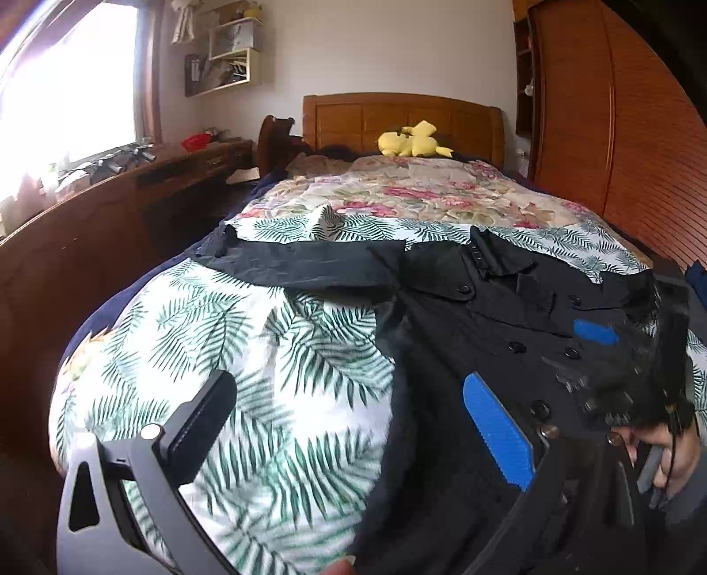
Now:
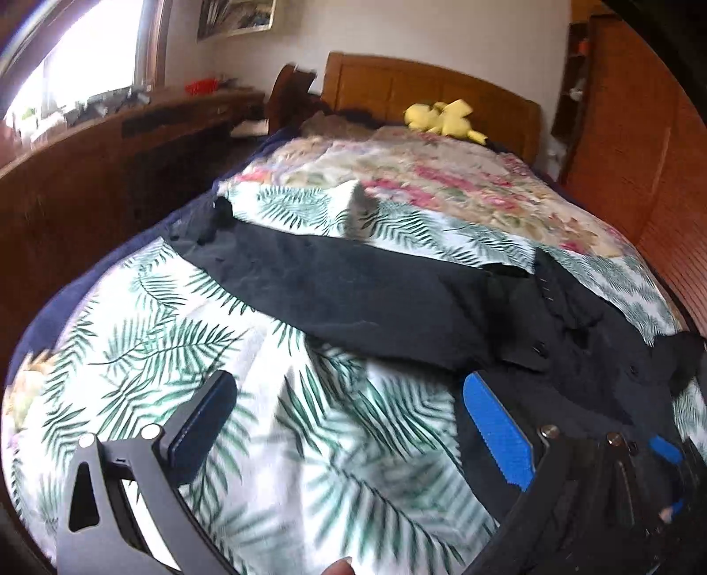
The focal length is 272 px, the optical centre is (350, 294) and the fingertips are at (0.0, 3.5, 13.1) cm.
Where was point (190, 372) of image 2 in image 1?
[215, 313]
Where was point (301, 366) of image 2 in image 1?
[281, 303]
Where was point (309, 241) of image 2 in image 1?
[291, 246]
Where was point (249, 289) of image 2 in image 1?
[252, 274]
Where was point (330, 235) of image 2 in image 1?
[305, 241]
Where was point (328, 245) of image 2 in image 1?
[303, 245]
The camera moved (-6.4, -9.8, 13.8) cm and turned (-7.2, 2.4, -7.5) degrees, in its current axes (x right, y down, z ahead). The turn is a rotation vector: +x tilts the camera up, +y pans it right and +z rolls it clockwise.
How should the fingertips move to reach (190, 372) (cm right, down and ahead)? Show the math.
Match in image 1: (215, 313)
Lens distortion: too large to triangulate
Depth ≈ 17.4 cm
Right of the camera ≈ -12.1 cm
Down from the camera ≈ 5.9 cm
Offset = (right, down, depth) − fingertips = (-12.1, 5.9, 17.4) − (0.0, 3.5, 13.1) = (-12.1, 2.4, 4.3) cm
If I closed now, would that point be between the fingertips? no
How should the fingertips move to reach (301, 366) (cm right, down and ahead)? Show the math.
Match in image 1: (281, 303)
Lens distortion: small
Corrected for the turn = (281, 303) rotated by (7.2, -2.4, 7.5) degrees = (270, 259)
Parallax in y = 259 − 366 = -107 px
Pixels from centre = 259 − 294 = -35 px
Depth = (focal length × move down − pixels from centre × move ahead) ÷ parallax = (272 × (-9.8) − (-35) × 13.8) ÷ (-107) = (-2665.6 − (-483)) ÷ (-107) = -2182.6 ÷ (-107) = 20.4 cm
Right of the camera ≈ -3.9 cm
Down from the camera ≈ 5.6 cm
Offset = (right, down, depth) − fingertips = (-3.9, 5.6, 20.4) − (0.0, 3.5, 13.1) = (-3.9, 2.1, 7.3) cm
If I closed now, would that point be between the fingertips? no
